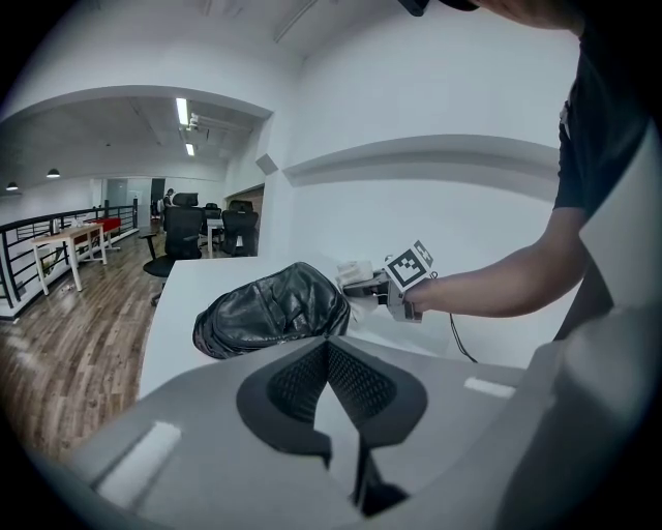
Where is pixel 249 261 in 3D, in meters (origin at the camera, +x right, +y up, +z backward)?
(-0.422, 0.008, -0.809)

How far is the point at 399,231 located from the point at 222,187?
19.192 feet

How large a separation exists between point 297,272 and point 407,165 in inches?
32.51

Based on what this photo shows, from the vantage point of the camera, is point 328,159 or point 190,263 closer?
point 190,263

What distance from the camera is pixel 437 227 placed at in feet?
2.147

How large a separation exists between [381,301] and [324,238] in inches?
37.54

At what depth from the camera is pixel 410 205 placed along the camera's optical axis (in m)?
0.745

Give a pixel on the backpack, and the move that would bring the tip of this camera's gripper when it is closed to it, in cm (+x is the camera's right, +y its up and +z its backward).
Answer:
(271,310), offset (-14.0, -5.9, -24.4)

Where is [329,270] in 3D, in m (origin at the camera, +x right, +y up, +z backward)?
(0.015, -0.046, -0.913)

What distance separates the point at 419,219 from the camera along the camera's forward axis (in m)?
0.716

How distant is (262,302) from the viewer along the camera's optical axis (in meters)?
0.375

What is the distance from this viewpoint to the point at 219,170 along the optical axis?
13.732ft

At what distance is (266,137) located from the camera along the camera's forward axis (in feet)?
4.430

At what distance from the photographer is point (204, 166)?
3.817 meters

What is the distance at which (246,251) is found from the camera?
7.390 feet

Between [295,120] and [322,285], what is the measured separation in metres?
1.782

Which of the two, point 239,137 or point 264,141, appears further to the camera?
point 239,137

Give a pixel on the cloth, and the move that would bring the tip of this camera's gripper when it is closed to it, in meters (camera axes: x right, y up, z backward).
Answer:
(354,272), offset (0.053, 0.031, -0.236)

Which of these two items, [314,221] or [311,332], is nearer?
[311,332]
